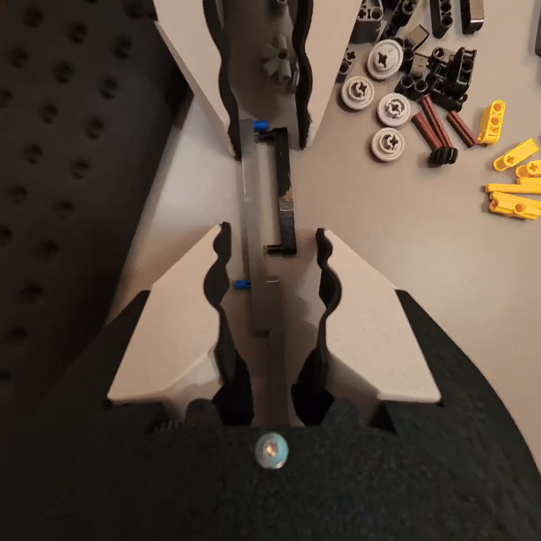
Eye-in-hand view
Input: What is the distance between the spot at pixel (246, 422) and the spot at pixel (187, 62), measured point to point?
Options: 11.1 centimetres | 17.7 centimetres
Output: 17.7 centimetres
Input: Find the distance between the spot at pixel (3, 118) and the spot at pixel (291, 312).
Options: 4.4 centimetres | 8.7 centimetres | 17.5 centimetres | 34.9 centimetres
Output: 17.5 centimetres
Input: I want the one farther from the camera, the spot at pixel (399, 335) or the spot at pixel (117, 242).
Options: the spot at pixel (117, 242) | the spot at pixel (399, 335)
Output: the spot at pixel (117, 242)
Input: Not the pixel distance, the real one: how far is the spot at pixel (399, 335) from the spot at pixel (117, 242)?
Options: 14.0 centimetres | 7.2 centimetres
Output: 14.0 centimetres
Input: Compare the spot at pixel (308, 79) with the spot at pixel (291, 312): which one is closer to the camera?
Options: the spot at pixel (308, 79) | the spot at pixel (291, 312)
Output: the spot at pixel (308, 79)
